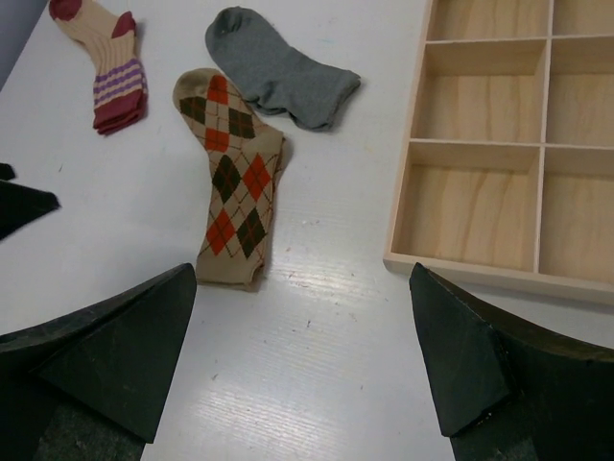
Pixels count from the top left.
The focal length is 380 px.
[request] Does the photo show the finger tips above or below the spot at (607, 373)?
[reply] above
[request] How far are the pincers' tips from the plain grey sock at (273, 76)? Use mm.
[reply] 377
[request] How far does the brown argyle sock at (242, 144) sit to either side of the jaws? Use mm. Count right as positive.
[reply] -82
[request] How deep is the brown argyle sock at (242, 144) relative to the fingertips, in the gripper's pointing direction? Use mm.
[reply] 275
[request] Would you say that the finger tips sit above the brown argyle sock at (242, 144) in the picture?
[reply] no
